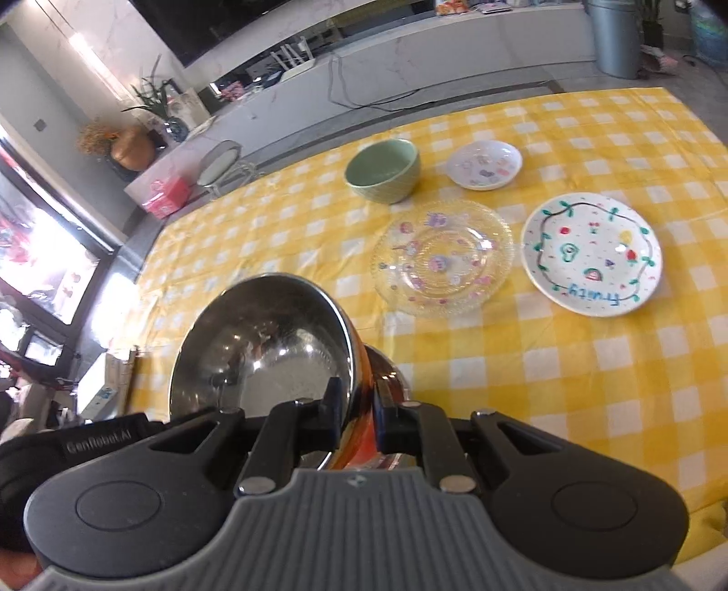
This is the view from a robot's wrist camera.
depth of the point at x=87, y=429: 104 millimetres.
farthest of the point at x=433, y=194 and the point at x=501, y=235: The point at x=433, y=194.
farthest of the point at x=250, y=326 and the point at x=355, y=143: The point at x=355, y=143.
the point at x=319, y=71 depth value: 1379 millimetres.
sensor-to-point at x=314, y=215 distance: 482 millimetres.
